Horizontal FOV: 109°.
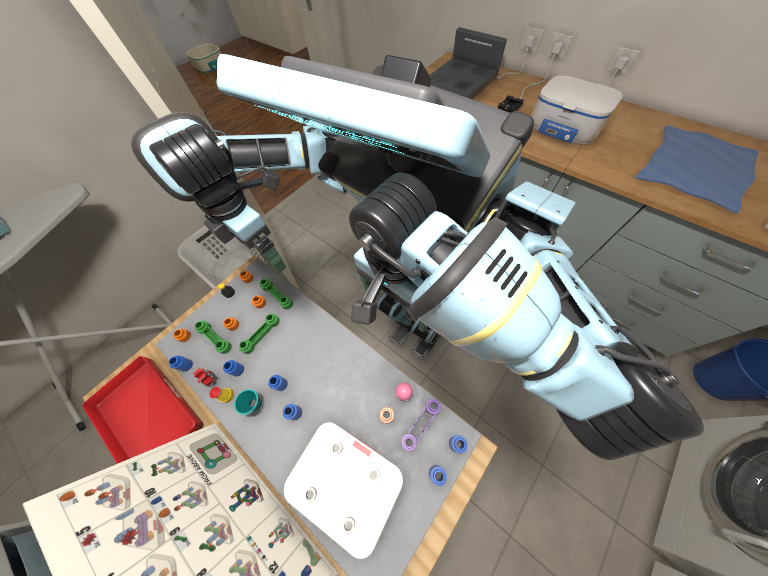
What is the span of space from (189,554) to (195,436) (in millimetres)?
230

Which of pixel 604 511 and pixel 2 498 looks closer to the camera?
pixel 604 511

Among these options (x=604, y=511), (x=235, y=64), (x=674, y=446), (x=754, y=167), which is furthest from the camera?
(x=674, y=446)

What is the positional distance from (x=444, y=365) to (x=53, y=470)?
208.6cm

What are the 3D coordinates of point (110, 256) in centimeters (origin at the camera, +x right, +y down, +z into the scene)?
(-151.5, -17.4, 152.9)

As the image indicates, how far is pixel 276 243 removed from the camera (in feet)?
6.165

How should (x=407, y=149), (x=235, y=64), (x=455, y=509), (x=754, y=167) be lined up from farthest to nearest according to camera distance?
(x=754, y=167), (x=455, y=509), (x=235, y=64), (x=407, y=149)

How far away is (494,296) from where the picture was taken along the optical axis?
229 mm

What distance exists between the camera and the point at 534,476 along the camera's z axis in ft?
4.233

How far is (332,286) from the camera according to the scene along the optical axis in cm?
184.3

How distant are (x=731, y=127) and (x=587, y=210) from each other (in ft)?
2.082

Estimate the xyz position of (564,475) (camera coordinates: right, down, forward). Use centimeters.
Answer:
(84.1, 87.3, 128.6)

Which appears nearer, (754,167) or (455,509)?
(455,509)

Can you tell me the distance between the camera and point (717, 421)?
121.5 centimetres

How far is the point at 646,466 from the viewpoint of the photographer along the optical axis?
1287 millimetres

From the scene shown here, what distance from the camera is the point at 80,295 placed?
151.6cm

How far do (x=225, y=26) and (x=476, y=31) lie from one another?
4186mm

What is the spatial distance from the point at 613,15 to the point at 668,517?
2063 mm

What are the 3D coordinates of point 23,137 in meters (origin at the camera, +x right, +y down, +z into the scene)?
(-1.421, -0.593, 1.088)

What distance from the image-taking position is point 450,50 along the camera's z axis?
155.6 centimetres

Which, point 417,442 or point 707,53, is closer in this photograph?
point 417,442

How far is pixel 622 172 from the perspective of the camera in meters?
1.032

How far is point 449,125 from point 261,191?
245.3cm
